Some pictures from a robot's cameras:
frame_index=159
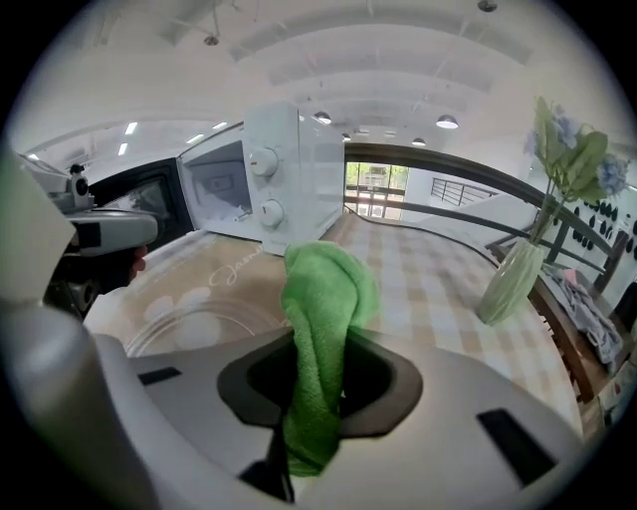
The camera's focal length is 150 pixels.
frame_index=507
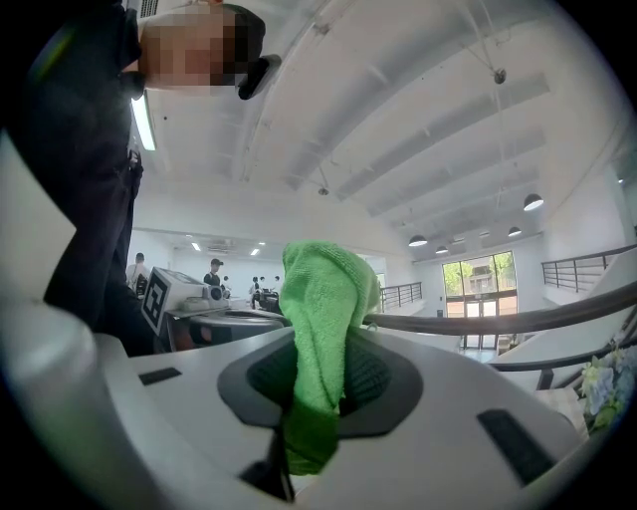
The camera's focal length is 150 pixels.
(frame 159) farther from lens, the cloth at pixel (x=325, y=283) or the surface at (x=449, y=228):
surface at (x=449, y=228)
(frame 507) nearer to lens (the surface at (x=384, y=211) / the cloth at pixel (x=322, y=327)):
cloth at pixel (x=322, y=327)
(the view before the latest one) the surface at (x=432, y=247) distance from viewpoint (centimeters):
32.8
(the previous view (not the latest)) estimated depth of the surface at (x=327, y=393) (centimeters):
7.5
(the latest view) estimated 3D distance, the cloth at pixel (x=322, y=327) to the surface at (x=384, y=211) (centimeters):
481.2
